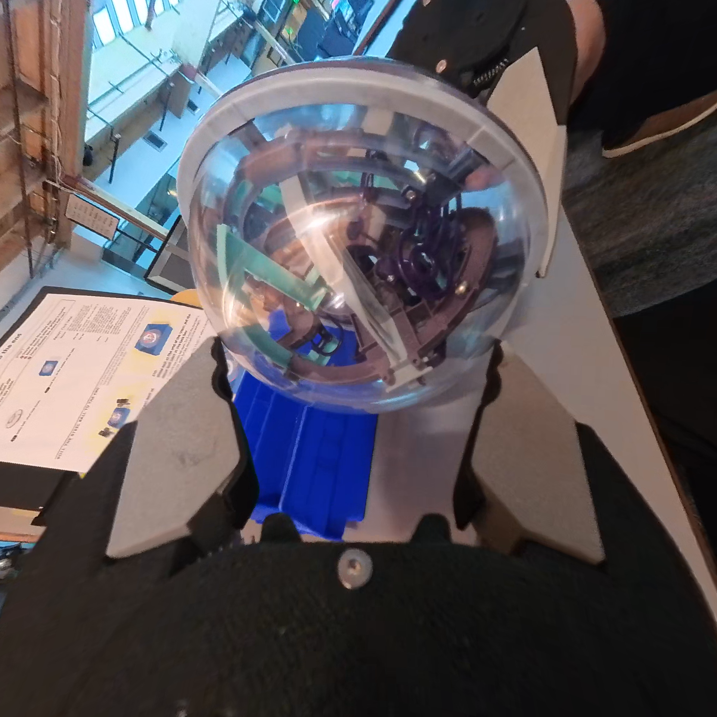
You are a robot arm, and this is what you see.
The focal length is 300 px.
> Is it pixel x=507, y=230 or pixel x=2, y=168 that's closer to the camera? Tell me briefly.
pixel x=507, y=230
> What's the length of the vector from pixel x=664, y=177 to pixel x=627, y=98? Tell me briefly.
Around 118 centimeters, point to point.
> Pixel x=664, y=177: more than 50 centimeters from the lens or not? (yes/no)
yes
